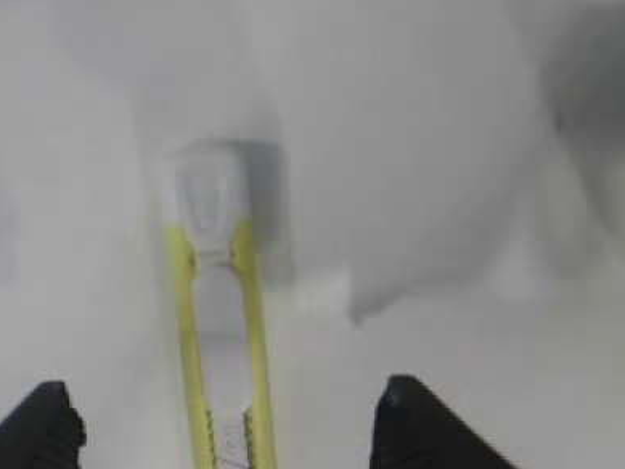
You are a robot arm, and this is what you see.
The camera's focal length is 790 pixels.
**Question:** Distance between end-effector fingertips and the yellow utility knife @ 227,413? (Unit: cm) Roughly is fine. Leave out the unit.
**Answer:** 2

